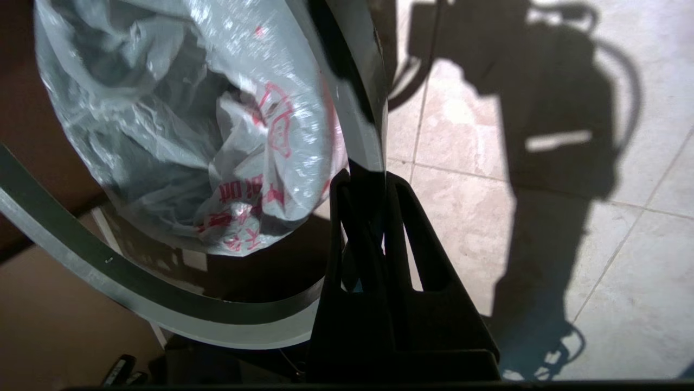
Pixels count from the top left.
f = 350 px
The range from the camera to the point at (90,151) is 30 cm.
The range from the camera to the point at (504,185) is 49 cm.
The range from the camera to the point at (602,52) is 38 cm.
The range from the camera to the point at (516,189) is 49 cm.
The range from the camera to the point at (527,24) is 39 cm.
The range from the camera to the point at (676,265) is 47 cm.
